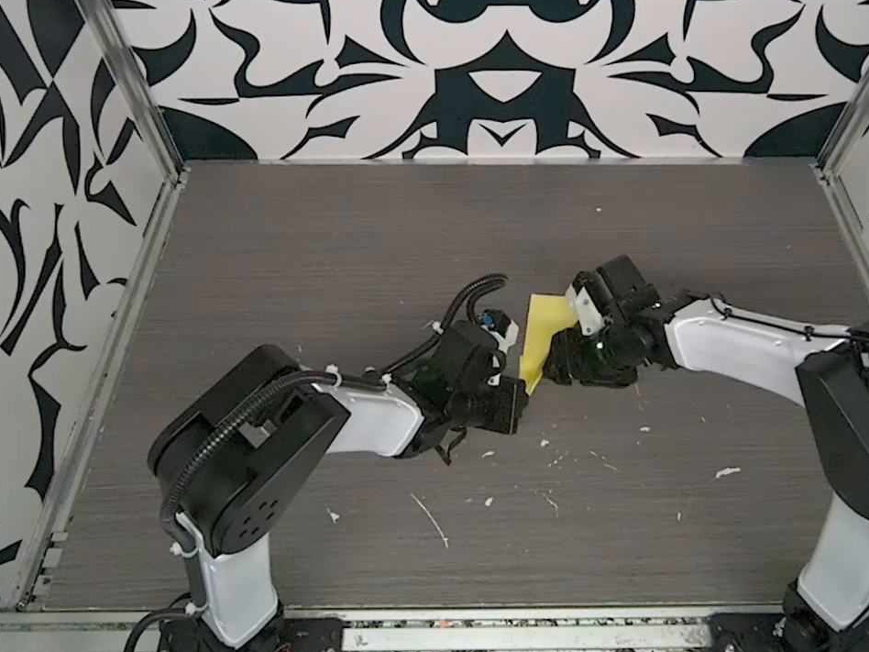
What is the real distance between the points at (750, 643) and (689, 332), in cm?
36.7
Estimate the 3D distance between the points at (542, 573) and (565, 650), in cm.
8.0
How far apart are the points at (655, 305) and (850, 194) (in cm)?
74.4
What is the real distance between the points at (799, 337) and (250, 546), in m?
0.474
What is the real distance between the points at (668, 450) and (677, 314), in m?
0.293
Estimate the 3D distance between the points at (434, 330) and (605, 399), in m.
0.314
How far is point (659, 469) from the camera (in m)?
0.893
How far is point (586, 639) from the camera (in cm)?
76.9
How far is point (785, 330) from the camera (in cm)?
58.6
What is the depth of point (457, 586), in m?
0.807
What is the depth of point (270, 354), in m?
0.551
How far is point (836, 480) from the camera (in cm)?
52.8
